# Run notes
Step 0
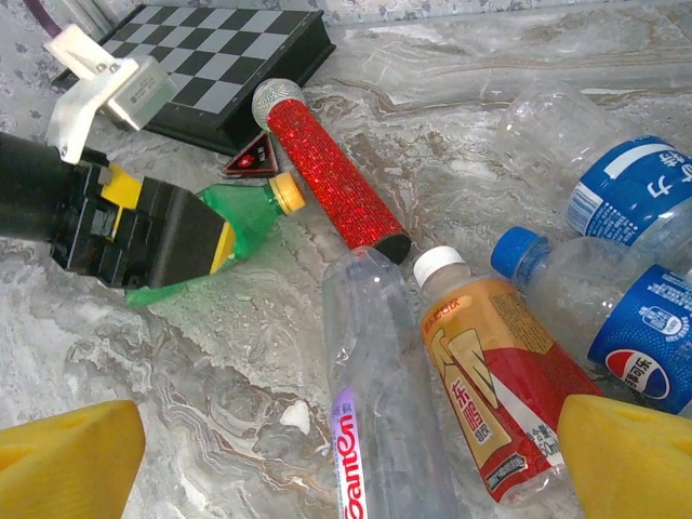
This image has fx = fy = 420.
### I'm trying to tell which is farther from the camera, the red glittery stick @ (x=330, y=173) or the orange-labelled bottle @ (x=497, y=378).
The farther one is the red glittery stick.

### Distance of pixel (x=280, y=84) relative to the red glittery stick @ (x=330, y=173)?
Close to 125 mm.

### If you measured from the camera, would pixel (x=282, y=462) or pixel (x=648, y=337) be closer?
It looks like pixel (x=648, y=337) is nearer.

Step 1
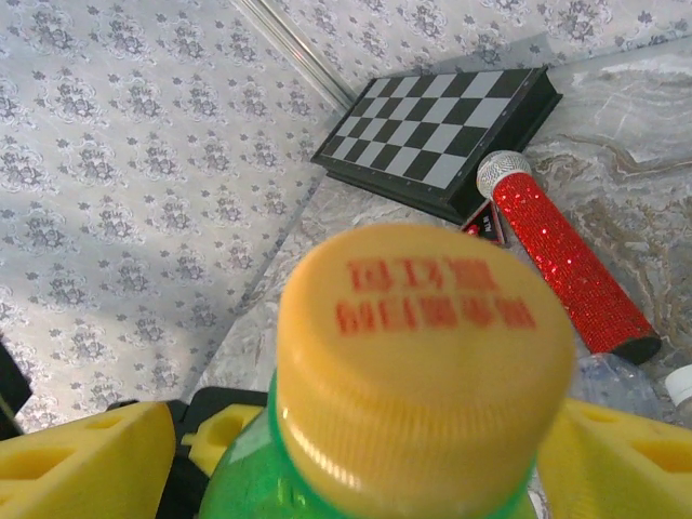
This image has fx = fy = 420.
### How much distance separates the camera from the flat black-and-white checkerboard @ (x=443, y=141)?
Estimated at 484 mm.

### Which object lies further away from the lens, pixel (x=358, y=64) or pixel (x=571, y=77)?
Pixel (x=358, y=64) is more distant.

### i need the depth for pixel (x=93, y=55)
Maybe 570 mm.

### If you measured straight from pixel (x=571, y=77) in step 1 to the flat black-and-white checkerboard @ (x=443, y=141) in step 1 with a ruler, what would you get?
I get 150 mm.

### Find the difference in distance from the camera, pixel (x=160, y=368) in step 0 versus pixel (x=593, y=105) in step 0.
That's about 69 mm.

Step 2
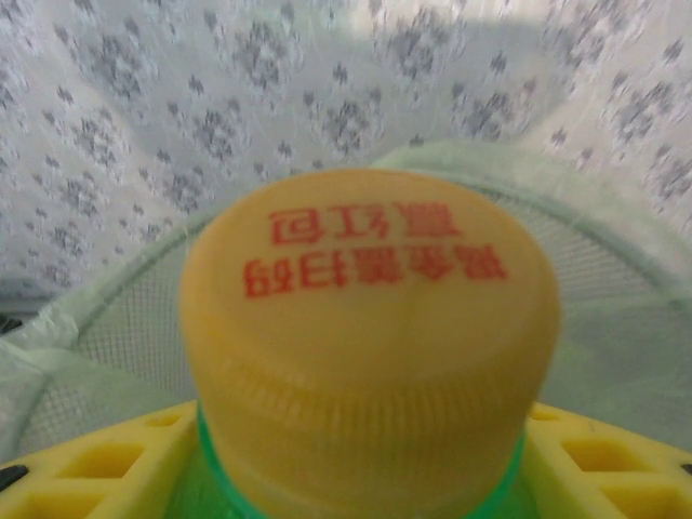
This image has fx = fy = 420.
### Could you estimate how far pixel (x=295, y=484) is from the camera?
It's about 54 mm away.

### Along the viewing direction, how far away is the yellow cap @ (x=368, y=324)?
53 mm or so.

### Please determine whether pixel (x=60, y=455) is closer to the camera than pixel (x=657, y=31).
Yep.

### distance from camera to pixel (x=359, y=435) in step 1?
53 mm from the camera.

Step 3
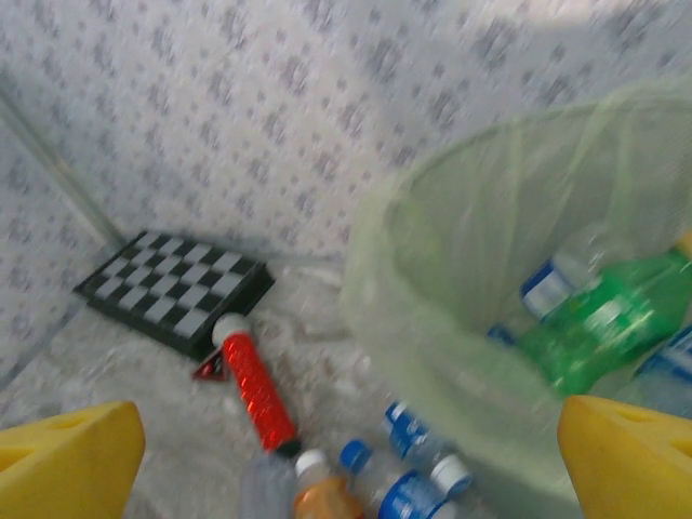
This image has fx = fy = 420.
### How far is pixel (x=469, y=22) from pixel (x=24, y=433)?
Best guess: 462 mm.

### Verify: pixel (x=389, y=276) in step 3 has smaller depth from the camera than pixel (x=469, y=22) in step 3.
Yep.

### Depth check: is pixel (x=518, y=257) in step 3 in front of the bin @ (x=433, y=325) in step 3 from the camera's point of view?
Nope.

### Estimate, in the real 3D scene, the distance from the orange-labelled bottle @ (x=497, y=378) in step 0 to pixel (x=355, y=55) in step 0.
Around 387 mm, point to point.

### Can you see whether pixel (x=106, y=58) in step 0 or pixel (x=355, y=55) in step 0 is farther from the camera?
Pixel (x=355, y=55) in step 0 is more distant.

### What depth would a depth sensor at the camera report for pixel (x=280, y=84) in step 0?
Around 381 mm.

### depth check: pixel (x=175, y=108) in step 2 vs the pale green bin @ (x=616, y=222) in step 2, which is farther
That would be pixel (x=175, y=108) in step 2.

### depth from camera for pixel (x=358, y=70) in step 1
721 mm from the camera.

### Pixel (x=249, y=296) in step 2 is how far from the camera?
I'd say 55 mm.

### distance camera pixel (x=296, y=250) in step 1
Roughly 675 mm from the viewpoint.

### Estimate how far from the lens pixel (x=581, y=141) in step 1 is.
Roughly 402 mm from the viewpoint.

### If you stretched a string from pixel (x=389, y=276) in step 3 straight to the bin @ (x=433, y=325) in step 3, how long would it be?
It comes to 34 mm.

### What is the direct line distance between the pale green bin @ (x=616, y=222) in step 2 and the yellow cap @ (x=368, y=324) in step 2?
About 169 mm.

